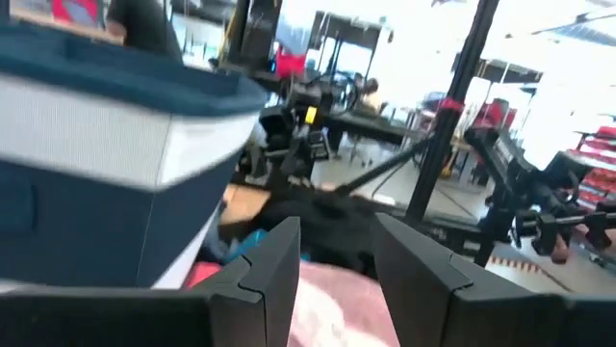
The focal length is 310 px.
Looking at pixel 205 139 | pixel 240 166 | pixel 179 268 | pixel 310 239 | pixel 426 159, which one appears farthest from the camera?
pixel 426 159

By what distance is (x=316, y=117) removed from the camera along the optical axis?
61.6cm

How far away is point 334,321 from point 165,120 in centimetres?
21.0

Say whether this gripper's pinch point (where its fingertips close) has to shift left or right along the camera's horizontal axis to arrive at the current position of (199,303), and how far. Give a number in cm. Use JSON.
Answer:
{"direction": "left", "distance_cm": 2.2}

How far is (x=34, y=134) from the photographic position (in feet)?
0.40

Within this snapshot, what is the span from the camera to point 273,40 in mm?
1163

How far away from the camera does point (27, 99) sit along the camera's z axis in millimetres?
118

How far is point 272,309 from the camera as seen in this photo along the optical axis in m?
0.06

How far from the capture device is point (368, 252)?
0.40 meters

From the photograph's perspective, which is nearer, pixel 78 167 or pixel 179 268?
pixel 78 167

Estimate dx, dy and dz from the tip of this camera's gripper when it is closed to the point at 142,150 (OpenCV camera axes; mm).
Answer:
(-80, -30, 20)

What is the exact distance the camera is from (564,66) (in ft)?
12.65

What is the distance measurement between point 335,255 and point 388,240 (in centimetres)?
30.3

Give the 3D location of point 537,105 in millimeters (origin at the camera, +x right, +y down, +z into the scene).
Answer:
(2863, -897, 3892)

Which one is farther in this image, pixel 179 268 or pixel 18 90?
pixel 179 268

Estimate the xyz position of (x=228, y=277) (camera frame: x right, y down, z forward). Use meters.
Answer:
(-0.017, 0.020, 0.063)

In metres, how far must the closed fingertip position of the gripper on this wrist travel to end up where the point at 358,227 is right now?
0.34

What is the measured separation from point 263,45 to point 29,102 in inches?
45.17

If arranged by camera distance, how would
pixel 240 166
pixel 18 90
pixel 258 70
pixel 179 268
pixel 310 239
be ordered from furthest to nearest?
1. pixel 258 70
2. pixel 240 166
3. pixel 310 239
4. pixel 179 268
5. pixel 18 90

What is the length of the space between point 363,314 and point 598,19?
508.9cm

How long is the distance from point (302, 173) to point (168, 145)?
466mm

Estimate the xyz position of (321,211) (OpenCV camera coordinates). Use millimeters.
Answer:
(18, 56, 501)

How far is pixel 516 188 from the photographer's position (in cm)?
79.2

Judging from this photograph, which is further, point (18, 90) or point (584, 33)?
point (584, 33)

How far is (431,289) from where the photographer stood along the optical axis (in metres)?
0.07

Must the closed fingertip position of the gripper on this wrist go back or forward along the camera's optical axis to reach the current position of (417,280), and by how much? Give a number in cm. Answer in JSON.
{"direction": "back", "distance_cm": 3.7}
